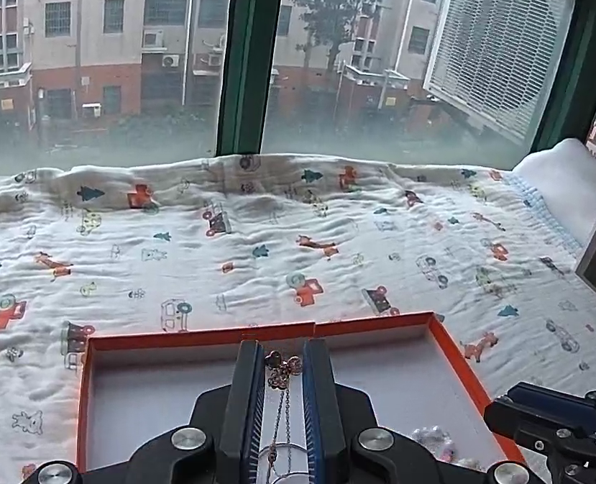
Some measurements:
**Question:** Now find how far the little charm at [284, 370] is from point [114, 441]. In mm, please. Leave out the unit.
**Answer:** 145

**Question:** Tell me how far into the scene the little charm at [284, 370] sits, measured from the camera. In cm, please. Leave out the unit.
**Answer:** 34.6

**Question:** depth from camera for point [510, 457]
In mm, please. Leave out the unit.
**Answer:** 281

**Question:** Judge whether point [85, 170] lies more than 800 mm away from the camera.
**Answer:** nope

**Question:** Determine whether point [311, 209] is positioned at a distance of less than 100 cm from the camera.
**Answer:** yep

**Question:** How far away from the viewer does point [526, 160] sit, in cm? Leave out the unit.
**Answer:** 69.8

